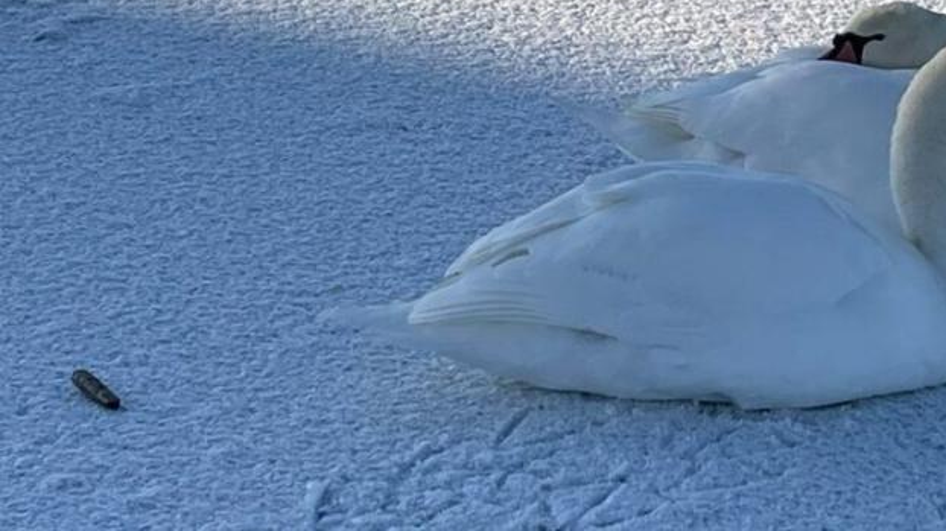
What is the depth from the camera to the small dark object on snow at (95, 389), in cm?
550.3
